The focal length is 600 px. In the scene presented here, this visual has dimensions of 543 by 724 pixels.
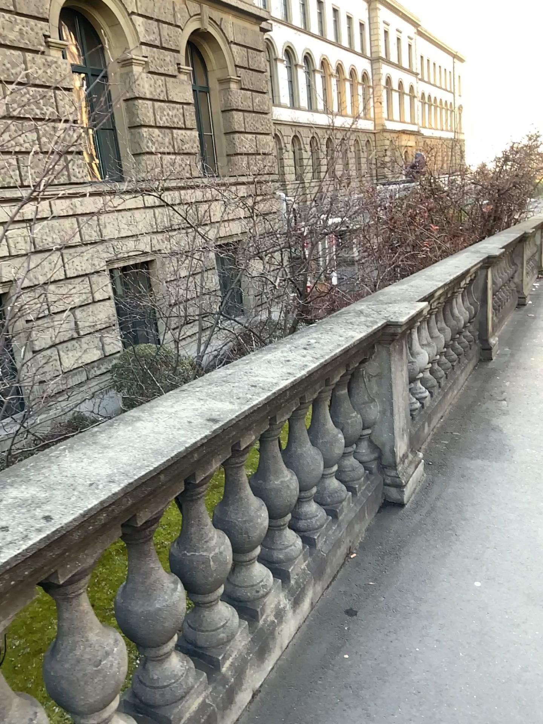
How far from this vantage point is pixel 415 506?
10.6 ft

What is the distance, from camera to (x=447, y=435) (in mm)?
4156

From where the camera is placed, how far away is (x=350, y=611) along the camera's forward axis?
2.42m

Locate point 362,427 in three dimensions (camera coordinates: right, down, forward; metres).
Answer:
(0.48, 0.38, 3.15)

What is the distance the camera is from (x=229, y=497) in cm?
206

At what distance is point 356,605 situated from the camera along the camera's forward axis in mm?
2451

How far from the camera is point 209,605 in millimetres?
1950

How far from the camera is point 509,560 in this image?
8.85 feet

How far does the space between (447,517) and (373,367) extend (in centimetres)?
86

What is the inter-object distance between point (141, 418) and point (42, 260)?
718mm

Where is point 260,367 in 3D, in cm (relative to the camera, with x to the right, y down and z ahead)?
(-4, 5, 215)

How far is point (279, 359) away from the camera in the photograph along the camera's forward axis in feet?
7.40

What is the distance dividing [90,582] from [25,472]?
972 mm

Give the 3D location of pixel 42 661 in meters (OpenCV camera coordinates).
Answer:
(-0.55, 0.75, 1.45)

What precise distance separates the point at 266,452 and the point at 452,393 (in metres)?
3.08

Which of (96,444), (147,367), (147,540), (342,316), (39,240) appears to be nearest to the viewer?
(96,444)

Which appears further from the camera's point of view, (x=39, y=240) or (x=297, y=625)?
(x=297, y=625)

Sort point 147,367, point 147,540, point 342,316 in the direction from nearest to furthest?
point 147,540 → point 147,367 → point 342,316

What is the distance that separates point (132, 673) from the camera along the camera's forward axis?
1.79m

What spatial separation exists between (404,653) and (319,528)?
1.96 feet

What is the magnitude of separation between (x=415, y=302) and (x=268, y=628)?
6.41 ft

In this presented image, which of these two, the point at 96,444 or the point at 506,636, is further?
the point at 506,636

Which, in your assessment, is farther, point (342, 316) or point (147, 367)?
point (342, 316)
